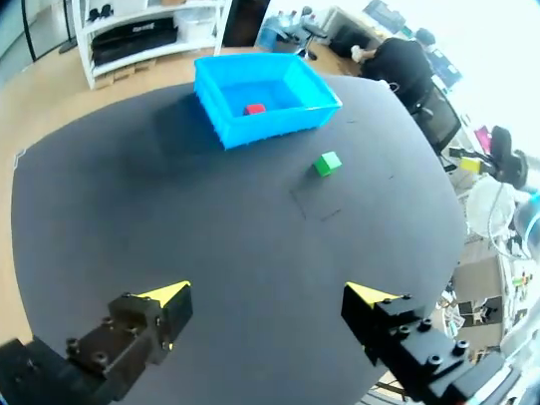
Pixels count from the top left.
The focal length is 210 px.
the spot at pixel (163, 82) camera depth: 1.20 metres
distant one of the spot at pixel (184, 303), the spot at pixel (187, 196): the spot at pixel (187, 196)
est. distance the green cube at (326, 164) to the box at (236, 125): 0.16 metres
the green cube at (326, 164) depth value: 0.33 metres
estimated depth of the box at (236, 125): 0.27 metres
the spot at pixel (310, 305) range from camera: 0.26 metres
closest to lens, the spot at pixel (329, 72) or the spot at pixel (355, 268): the spot at pixel (355, 268)
